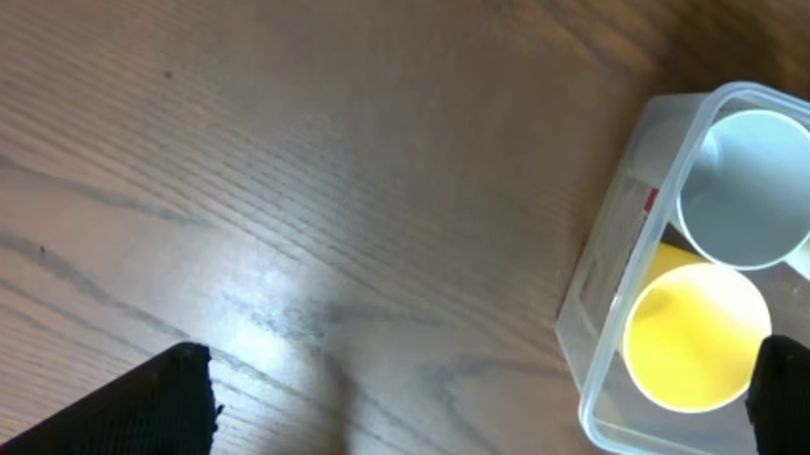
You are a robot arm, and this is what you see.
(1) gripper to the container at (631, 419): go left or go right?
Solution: right
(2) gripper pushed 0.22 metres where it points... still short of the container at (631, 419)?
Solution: no
